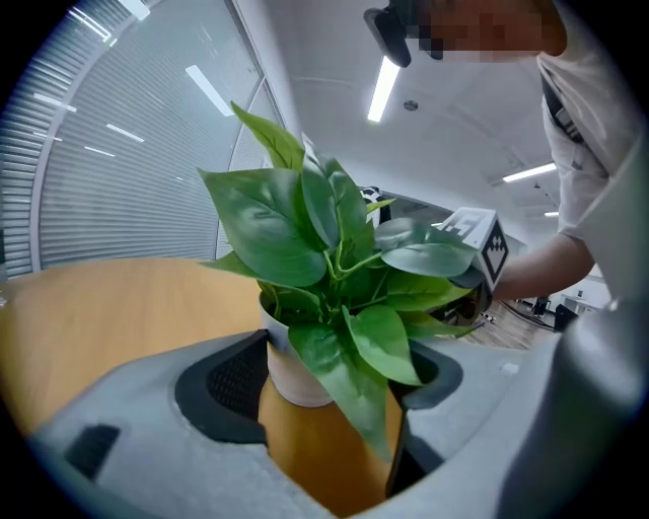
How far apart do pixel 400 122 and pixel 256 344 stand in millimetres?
3598

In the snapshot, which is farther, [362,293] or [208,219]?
[208,219]

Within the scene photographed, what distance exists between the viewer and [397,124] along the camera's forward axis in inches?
86.91

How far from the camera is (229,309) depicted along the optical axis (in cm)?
25.3

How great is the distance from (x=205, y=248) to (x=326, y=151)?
3.12 metres

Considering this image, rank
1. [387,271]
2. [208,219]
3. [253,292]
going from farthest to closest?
1. [208,219]
2. [253,292]
3. [387,271]

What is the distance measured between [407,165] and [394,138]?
2.172 ft

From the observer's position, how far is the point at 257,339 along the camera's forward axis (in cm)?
7.1

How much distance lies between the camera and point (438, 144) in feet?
7.60

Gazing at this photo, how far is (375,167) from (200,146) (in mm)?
3235

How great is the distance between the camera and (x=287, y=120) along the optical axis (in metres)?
1.78

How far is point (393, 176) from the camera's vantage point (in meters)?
3.01

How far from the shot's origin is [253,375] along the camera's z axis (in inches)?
2.55

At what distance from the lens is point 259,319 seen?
24.7 centimetres

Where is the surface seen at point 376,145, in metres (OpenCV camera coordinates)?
(1.095, -2.389, 2.761)

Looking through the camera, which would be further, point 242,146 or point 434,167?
point 434,167

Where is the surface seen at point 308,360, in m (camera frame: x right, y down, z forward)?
(-0.008, 0.047, 0.062)
